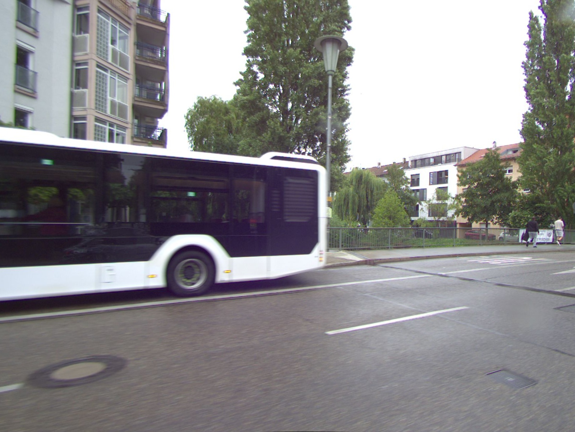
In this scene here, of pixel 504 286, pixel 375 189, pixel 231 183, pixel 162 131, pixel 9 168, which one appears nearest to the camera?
pixel 9 168

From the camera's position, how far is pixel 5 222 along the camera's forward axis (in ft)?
24.2

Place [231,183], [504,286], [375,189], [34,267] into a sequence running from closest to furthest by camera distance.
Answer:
[34,267], [504,286], [231,183], [375,189]

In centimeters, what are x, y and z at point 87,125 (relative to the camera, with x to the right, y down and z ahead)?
(-1022, -444, 1886)

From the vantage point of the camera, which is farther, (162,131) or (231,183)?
(162,131)

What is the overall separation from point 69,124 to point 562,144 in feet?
143

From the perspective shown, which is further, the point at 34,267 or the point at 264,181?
the point at 264,181

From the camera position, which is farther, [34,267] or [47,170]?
[47,170]

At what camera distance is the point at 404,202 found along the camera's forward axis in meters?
55.8

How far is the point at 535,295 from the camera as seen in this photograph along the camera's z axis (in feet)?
22.1

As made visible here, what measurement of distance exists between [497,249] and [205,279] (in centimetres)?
1463

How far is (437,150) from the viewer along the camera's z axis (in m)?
64.5

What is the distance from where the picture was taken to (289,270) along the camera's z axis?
8290mm

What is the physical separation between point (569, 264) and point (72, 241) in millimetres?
13668

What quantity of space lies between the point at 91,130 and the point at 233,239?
49.8 ft

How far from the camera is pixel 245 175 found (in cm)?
798

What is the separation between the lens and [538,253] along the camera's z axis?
14621 mm

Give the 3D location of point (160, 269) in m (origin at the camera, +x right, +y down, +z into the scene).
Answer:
(-2.46, 1.00, 7.07)

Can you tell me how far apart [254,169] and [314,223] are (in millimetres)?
1952

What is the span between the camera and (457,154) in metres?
60.2

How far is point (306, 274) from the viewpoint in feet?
29.9

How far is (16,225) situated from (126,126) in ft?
50.1

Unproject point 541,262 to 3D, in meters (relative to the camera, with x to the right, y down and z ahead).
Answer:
(8.64, 1.53, 11.49)
